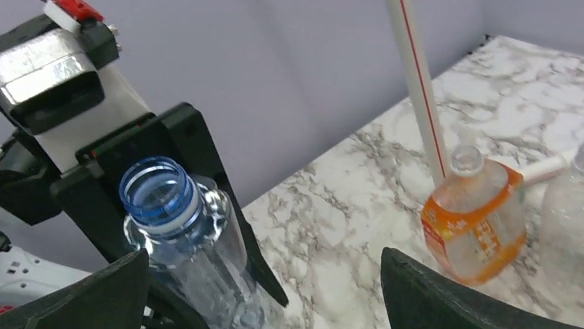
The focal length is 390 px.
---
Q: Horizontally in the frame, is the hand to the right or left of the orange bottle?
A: left
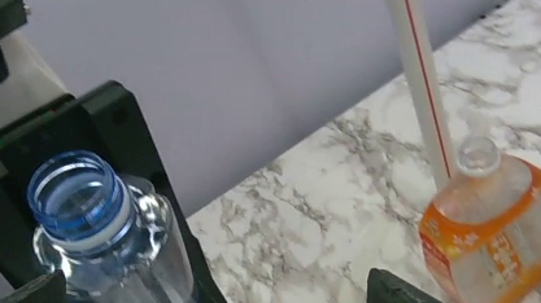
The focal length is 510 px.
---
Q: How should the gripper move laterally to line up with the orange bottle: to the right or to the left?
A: right
